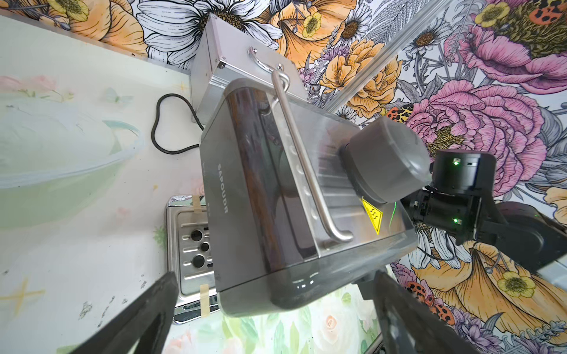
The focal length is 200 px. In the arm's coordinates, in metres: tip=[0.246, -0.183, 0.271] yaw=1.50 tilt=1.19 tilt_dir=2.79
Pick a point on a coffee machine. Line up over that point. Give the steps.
Coffee machine: at (276, 214)
Spot straight below the gripper: (231, 296)
Error right in the image ≈ 0.004 m
Error up in the image ≈ 0.037 m
Image right, in the arm's axes = (cos(yaw), sin(yaw)) = (cos(1.50), sin(1.50)) = (0.071, 0.997)
Image up, in the arm's axes = (-sin(yaw), cos(yaw)) = (-0.997, 0.071)
Move = error right × image right + error up × image up = 0.004 × (0.071, 0.997) + 0.037 × (-0.997, 0.071) = (-0.037, 0.007) m
Goal = tip + move = (0.246, -0.183) + (-0.037, 0.007) = (0.209, -0.176) m
Length of the move = √((-0.037)² + 0.007²) = 0.038 m
Lined up already (within 0.02 m)? 0.038 ≥ 0.02, so no
